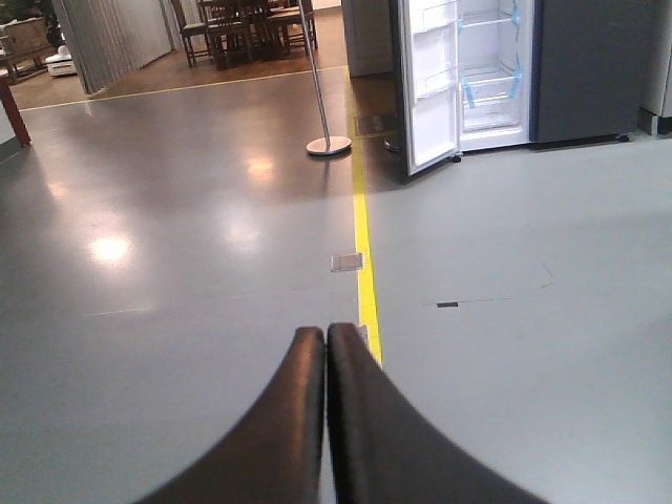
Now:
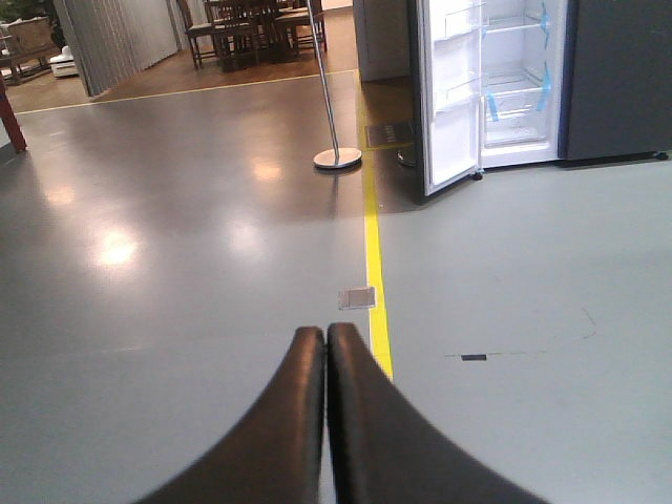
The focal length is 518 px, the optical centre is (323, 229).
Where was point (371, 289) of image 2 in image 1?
[359, 254]
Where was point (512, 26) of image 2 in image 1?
[486, 21]
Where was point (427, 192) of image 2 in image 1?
[410, 172]
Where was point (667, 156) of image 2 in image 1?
[628, 138]
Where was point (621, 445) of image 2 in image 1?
[567, 365]
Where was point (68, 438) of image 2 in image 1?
[95, 379]
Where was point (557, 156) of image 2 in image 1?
[528, 140]
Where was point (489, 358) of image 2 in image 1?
[461, 305]
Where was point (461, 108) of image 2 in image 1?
[439, 95]
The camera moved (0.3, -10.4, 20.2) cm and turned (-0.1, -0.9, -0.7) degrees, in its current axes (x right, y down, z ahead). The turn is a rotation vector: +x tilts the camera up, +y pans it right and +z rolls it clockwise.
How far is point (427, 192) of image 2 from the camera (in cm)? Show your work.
Same point in image 1: (410, 172)
Lens distortion: small
Corrected for the turn = (410, 172) rotated by (0.1, 0.9, 0.7) degrees = (419, 172)
Disparity in y = 172 − 192 = -20 px
Pixels from centre = 172 − 229 = -57 px
Depth = (focal length × move down − pixels from centre × move ahead) ÷ disparity = (518 × (-10.4) − (-57) × 20.2) ÷ (-20) = (-5387.2 − (-1151.4)) ÷ (-20) = -4235.8 ÷ (-20) = 211.8 cm
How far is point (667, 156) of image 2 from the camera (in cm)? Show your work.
Same point in image 1: (628, 138)
Lens distortion: small
Corrected for the turn = (628, 138) rotated by (0.1, 0.9, 0.7) degrees = (640, 140)
Disparity in x = 640 − 667 = -27 px
Pixels from centre = 640 − 323 = 317 px
Depth = (focal length × move right − pixels from centre × move ahead) ÷ disparity = (518 × 0.3 − 317 × 20.2) ÷ (-27) = (155.4 − 6403.4) ÷ (-27) = -6248 ÷ (-27) = 231.4 cm
